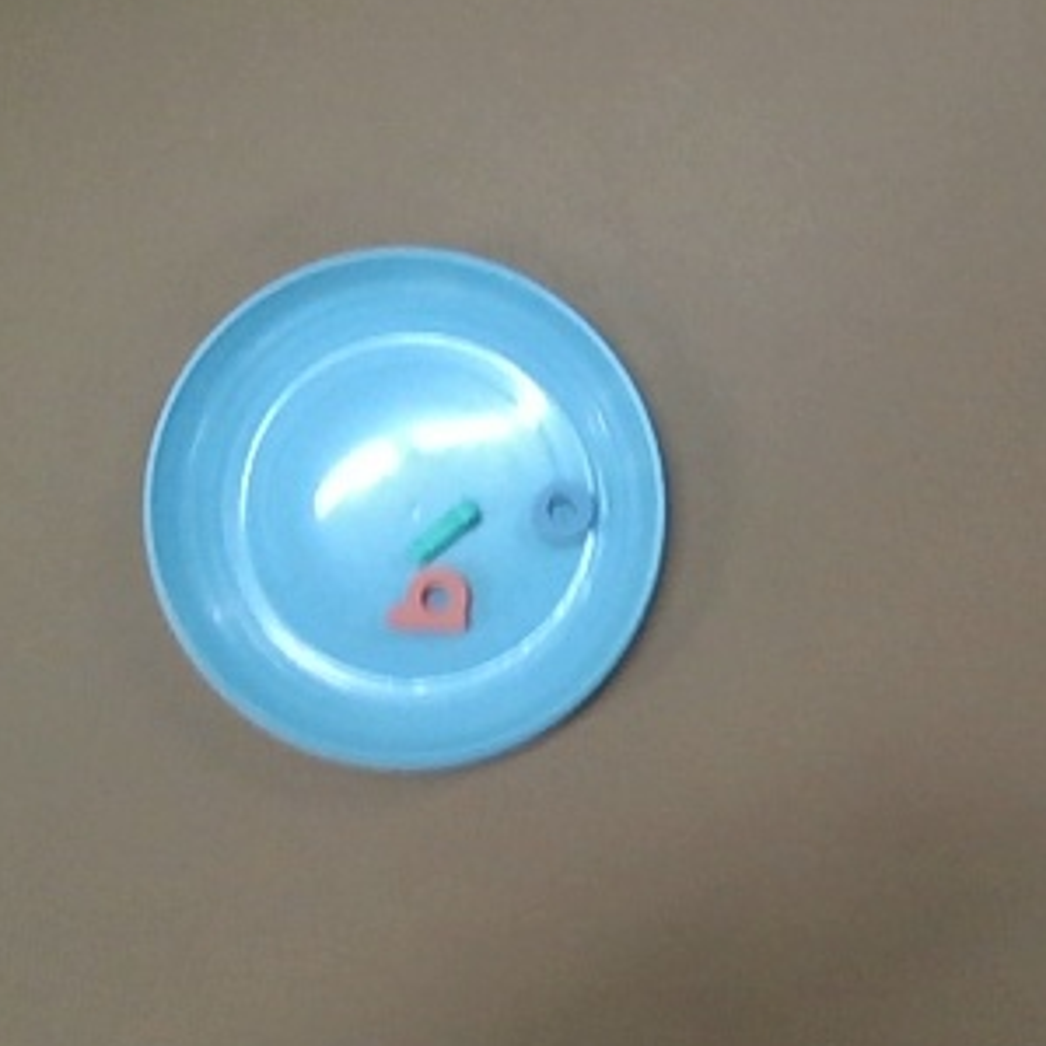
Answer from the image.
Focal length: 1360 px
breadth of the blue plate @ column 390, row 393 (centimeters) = 19.8
